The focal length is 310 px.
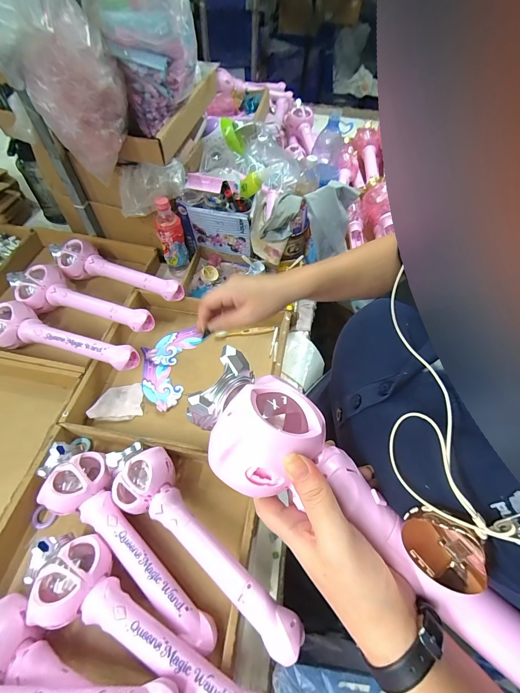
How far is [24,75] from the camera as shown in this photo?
0.480 metres

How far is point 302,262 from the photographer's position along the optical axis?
83.7 centimetres

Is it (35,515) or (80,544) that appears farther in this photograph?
(35,515)

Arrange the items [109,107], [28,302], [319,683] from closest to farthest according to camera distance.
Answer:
[319,683]
[109,107]
[28,302]

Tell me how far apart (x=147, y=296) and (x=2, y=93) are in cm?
47.0

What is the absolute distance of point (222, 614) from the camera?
44.4 cm

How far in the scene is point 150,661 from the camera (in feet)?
1.174

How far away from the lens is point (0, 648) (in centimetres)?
36.6

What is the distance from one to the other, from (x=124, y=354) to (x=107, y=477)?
0.710 ft

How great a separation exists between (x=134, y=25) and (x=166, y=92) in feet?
0.341

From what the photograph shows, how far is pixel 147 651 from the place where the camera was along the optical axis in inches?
14.32

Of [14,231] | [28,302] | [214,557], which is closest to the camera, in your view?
[214,557]

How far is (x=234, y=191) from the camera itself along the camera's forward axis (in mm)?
737

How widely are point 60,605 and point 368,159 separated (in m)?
1.383

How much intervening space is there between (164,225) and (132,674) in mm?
778

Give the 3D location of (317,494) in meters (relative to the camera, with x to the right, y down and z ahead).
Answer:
(0.036, 0.093, 0.193)

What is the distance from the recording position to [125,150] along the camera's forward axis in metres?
0.608

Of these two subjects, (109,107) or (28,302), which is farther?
(28,302)

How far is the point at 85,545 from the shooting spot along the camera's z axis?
0.440 meters

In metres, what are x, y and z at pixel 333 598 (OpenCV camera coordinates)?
(0.044, 0.151, 0.183)

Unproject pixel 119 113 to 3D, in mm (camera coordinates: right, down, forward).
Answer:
(-263, -438, 577)

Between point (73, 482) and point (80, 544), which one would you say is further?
point (73, 482)

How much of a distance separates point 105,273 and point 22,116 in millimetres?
318
